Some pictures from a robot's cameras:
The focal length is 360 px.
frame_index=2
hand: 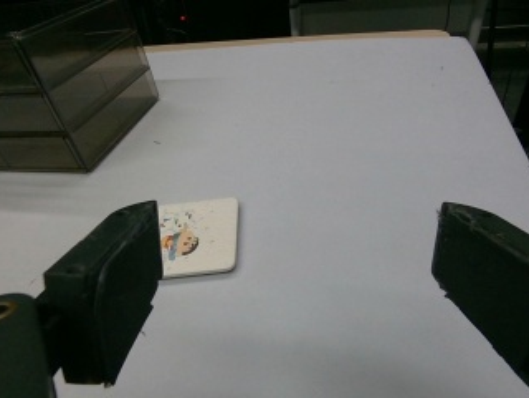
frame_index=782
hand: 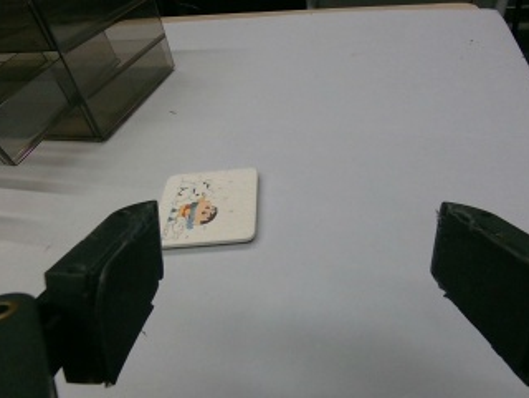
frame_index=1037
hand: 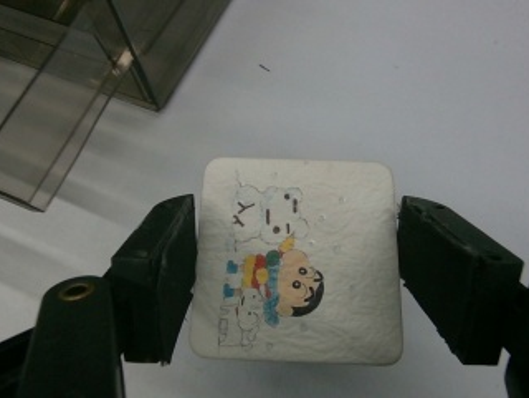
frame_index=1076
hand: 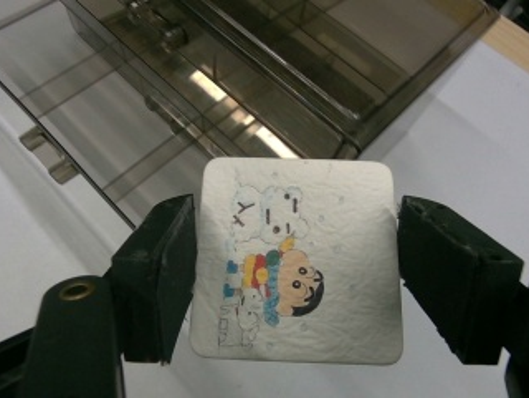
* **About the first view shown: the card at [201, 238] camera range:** 8.1 in
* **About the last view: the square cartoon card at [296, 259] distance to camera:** 3.4 in
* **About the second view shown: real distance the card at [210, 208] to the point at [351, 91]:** 6.4 in
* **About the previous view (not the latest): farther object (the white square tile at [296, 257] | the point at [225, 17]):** The point at [225, 17]
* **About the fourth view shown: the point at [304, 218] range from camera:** 3.5 in
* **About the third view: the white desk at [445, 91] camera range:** 7.2 in
